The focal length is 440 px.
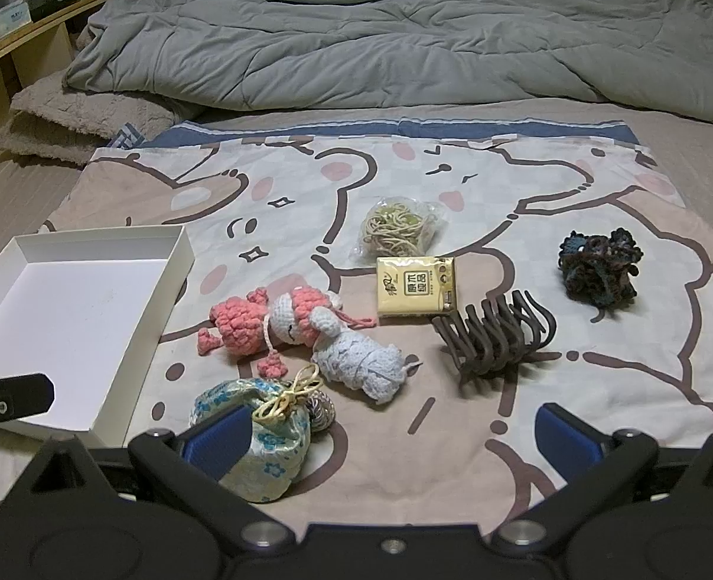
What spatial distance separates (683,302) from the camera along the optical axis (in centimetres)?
36.8

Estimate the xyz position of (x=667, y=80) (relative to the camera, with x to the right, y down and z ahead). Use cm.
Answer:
(62.6, -44.0, 66.5)

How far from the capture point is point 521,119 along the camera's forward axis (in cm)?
68.2

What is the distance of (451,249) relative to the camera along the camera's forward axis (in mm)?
474

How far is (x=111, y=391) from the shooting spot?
1.071 feet

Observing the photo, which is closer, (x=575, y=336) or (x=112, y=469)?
(x=112, y=469)

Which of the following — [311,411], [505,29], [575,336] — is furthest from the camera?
[505,29]

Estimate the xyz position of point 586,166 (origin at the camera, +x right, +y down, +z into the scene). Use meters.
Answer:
(0.321, -0.177, 0.546)

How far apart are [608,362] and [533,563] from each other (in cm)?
35.2

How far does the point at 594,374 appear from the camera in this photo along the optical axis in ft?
1.092

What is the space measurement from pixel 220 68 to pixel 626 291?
76.9 cm

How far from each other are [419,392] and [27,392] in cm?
28.0

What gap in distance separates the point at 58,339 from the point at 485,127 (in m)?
0.682

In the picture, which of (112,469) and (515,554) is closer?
(515,554)

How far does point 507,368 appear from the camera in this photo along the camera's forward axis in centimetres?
35.2

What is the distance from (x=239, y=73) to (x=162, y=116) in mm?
184

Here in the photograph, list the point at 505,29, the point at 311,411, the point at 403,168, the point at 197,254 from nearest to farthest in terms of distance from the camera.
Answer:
the point at 311,411 → the point at 197,254 → the point at 403,168 → the point at 505,29

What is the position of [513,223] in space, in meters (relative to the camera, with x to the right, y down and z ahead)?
(0.180, -0.078, 0.487)

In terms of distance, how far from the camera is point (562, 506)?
5.8 centimetres

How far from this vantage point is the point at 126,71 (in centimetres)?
70.6

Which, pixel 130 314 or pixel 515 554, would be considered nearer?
pixel 515 554

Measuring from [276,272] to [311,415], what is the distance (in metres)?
0.195

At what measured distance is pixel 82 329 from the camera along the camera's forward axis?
435mm
